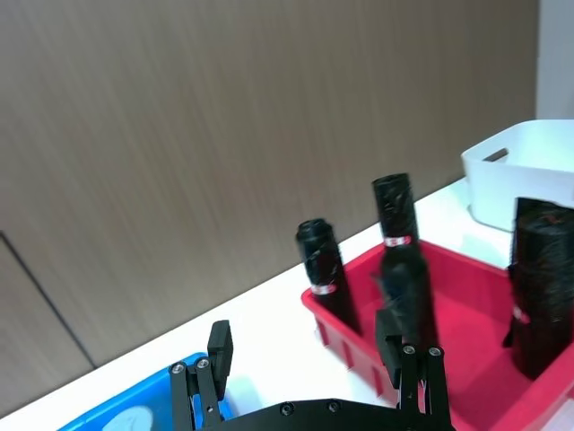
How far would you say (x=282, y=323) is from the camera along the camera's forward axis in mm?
493

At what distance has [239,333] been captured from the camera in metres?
0.495

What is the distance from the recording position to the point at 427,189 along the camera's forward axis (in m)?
0.715

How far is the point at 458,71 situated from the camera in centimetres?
66.9

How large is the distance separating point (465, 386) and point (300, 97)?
427 millimetres

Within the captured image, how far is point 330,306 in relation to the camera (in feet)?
1.285

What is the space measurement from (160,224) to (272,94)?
0.811 feet

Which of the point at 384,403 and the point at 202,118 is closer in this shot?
the point at 384,403

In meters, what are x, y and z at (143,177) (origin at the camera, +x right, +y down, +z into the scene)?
(-0.194, -0.045, 0.471)

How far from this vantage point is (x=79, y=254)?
0.459 m

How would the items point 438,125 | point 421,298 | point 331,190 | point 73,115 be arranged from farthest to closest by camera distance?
1. point 438,125
2. point 331,190
3. point 73,115
4. point 421,298

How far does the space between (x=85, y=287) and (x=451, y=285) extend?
0.474m

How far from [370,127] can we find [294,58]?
0.597 ft

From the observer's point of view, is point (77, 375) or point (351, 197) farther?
point (351, 197)

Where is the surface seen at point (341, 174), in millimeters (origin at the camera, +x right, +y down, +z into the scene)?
(91, -62, 612)

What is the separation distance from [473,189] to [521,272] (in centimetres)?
29.8

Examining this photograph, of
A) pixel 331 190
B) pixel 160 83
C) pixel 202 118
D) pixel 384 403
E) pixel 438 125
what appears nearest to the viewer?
pixel 384 403

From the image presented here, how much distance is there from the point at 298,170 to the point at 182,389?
449mm

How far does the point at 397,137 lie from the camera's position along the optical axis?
0.646 metres

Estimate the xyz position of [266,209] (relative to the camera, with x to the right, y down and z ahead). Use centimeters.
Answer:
(-3.5, -0.2, 56.5)

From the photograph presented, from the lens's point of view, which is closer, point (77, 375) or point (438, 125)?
point (77, 375)

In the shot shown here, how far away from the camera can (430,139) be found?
684 mm

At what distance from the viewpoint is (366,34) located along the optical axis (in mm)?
563
